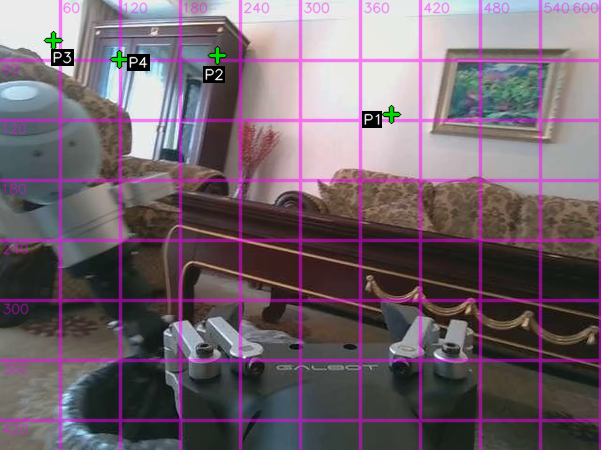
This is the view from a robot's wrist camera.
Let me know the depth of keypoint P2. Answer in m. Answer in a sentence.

It's roughly 3.12 metres from the lens.

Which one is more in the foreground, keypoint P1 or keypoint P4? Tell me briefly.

keypoint P1

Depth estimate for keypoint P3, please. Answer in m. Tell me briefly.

Maybe 3.31 metres.

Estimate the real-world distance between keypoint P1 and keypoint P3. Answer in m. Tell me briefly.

About 3.09 metres.

